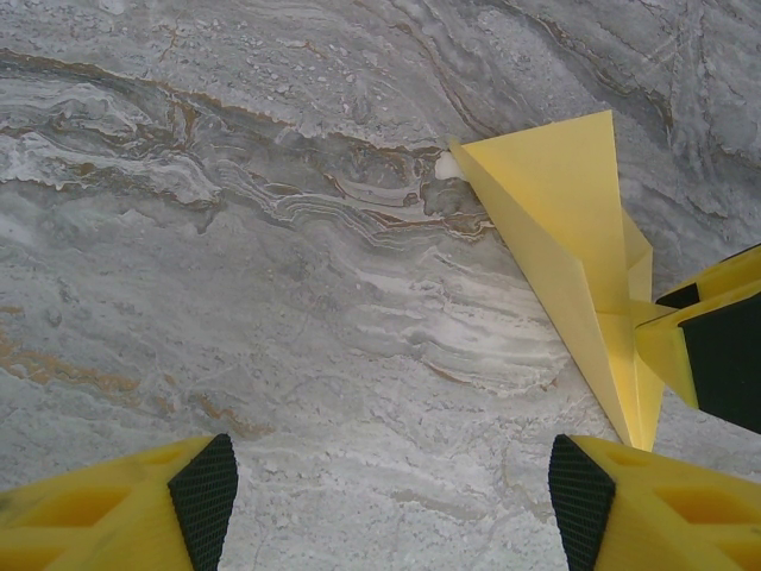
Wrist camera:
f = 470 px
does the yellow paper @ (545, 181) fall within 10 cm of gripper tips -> Nope
